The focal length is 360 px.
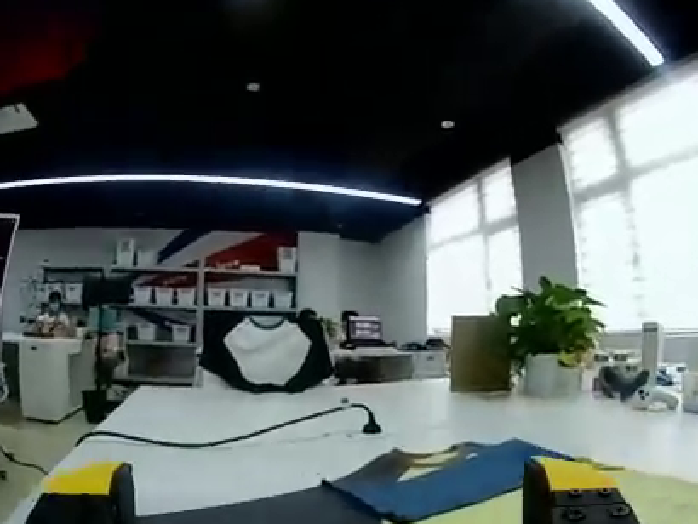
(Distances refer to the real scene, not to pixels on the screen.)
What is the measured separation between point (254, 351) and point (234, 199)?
410.3 centimetres

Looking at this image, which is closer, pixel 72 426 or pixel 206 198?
pixel 72 426

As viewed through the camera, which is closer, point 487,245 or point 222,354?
point 222,354

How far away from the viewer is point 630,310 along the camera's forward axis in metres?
1.97

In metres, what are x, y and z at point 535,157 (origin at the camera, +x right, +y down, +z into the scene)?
(1.739, -1.024, 2.943)

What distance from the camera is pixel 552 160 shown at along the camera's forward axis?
273.9cm

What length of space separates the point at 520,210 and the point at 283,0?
8.786 ft

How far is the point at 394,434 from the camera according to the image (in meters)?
0.62

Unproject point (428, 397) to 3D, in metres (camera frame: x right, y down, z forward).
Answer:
(0.241, 0.398, 0.998)

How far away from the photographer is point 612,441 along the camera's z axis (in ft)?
1.47

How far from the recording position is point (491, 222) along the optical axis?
11.884ft

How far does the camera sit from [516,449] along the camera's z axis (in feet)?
1.54

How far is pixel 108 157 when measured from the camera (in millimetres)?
3073

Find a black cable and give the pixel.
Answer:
[232, 443]

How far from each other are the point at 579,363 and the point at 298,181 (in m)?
3.64

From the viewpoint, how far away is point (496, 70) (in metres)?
2.29

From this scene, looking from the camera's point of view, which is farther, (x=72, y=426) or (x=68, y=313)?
(x=68, y=313)

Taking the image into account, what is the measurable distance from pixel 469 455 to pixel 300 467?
260 millimetres
